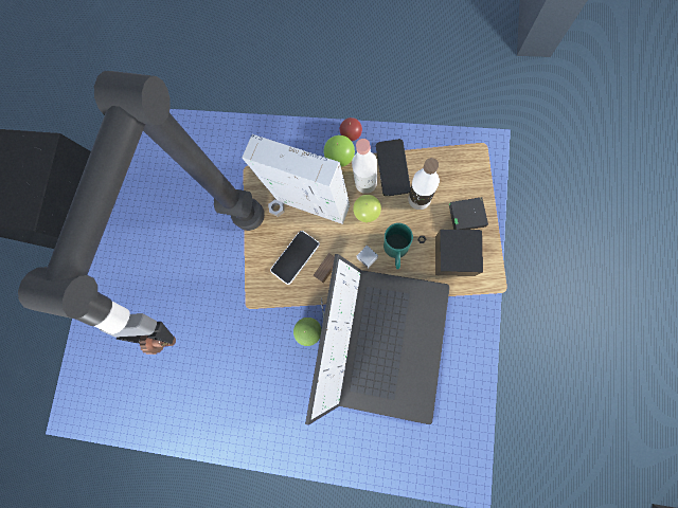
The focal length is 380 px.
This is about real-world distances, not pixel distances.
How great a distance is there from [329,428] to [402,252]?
47.2 centimetres

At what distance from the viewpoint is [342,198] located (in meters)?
0.911

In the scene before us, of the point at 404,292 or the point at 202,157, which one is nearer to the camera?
the point at 202,157

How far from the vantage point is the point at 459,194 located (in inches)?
40.13

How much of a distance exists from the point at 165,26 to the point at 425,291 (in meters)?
2.359

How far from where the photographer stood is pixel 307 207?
100.2 centimetres

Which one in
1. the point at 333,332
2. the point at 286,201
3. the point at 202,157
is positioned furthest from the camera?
the point at 286,201

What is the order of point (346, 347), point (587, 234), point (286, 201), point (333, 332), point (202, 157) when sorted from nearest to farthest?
point (202, 157), point (333, 332), point (346, 347), point (286, 201), point (587, 234)

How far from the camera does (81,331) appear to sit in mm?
1058

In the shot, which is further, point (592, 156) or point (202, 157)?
point (592, 156)

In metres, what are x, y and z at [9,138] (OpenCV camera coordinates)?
(-1.235, -0.434, 1.431)

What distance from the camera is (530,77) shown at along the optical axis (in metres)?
2.027

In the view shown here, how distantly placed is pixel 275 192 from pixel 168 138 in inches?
14.32

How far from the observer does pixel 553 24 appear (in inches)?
71.77

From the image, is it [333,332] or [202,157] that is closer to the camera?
[202,157]

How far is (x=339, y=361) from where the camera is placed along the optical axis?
35.42 inches

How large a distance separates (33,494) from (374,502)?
5.567 feet

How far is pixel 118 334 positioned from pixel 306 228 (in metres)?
0.522

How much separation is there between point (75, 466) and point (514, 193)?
2.594m

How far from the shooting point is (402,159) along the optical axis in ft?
3.423

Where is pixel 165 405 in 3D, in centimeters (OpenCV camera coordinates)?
(-45.3, 39.8, 100.0)

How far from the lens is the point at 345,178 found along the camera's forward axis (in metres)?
1.059

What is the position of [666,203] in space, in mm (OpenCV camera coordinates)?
(1586, -243, 1848)
